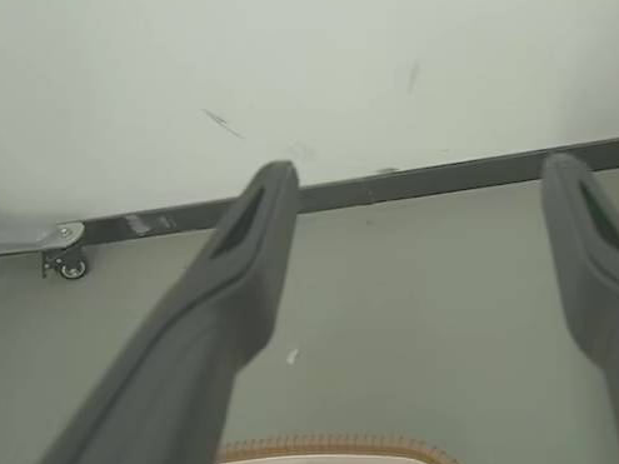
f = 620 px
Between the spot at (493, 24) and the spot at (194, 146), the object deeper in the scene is the spot at (194, 146).
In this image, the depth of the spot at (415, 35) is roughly 0.655 meters.
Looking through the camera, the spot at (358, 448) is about 0.442 meters away.
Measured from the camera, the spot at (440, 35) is 0.649 meters away.
